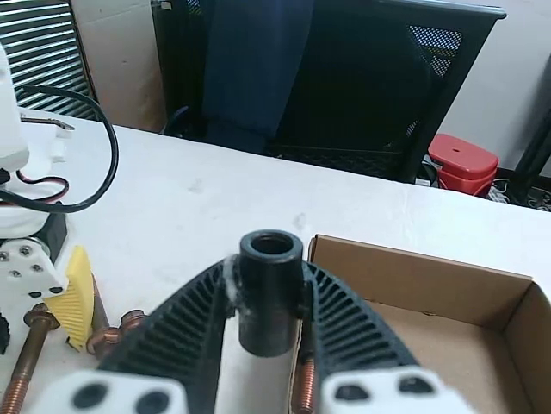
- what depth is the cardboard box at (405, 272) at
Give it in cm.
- About 27.8 cm from the camera.
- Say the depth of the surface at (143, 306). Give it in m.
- 0.265 m or so.
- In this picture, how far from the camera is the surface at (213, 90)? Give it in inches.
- 20.3 in or so.
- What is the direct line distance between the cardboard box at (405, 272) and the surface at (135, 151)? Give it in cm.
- 32.5 cm
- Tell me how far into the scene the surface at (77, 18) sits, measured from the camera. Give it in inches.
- About 47.3 in.
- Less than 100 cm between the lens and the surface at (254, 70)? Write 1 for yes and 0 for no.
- 1
